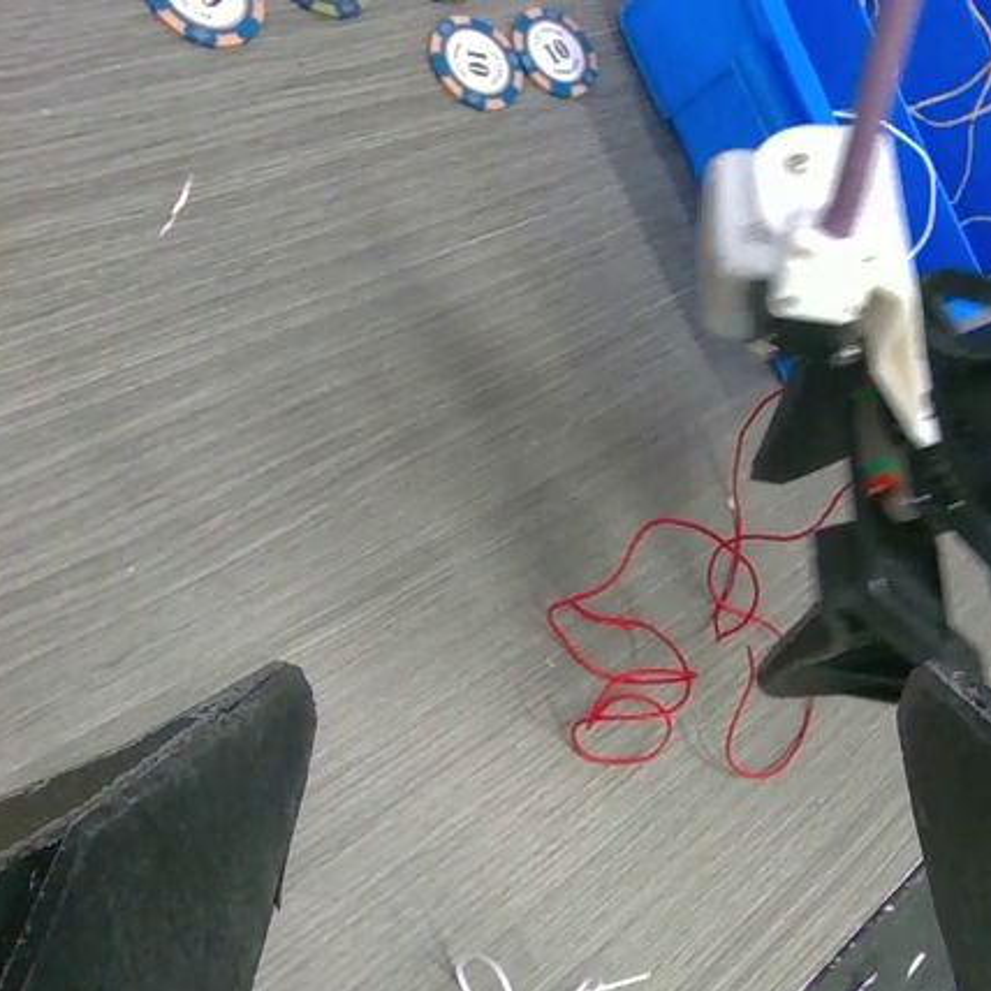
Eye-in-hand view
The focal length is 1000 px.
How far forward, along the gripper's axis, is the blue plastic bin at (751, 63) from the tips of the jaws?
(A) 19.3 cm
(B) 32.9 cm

B

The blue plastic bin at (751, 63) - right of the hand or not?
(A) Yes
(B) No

A

